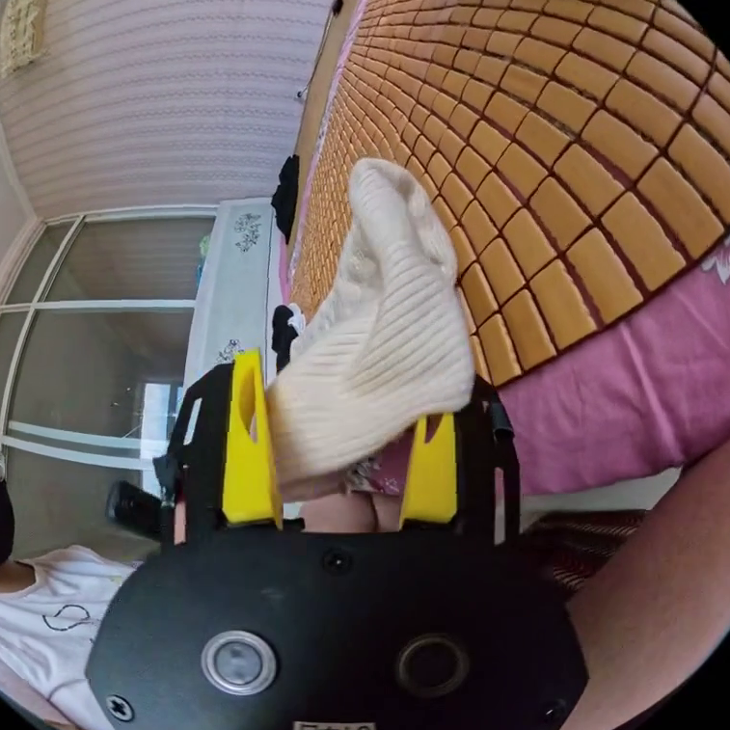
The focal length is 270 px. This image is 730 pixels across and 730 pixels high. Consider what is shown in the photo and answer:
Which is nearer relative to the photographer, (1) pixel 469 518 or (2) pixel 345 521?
(1) pixel 469 518

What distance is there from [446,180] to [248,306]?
1369 millimetres

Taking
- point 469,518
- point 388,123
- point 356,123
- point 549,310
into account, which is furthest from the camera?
point 356,123

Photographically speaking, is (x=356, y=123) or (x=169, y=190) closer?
(x=356, y=123)

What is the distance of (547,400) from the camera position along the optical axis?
128 mm

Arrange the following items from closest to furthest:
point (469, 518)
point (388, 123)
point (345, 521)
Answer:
point (469, 518), point (388, 123), point (345, 521)

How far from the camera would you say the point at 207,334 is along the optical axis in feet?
4.097

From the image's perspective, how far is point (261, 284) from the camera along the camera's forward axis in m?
1.410

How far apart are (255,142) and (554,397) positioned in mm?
2006

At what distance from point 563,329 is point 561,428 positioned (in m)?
0.052

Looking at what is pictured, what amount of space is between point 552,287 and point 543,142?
0.087m

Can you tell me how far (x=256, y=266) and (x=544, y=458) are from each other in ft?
5.370

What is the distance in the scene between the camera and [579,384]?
4.36 inches

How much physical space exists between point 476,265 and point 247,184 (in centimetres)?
204.6

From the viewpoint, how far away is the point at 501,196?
0.141m

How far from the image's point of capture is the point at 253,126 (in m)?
1.173

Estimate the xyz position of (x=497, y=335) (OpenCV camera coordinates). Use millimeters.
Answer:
(82, -17, 156)

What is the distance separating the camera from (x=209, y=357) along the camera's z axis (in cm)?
121.1

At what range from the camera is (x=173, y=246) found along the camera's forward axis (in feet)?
5.154

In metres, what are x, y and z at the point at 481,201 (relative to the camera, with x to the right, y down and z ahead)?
(0.084, -0.111, 0.158)

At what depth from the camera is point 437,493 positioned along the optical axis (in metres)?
0.066

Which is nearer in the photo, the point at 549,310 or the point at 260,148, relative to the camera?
the point at 549,310

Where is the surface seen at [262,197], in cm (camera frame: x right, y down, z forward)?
(-73.9, -123.8, 166.2)
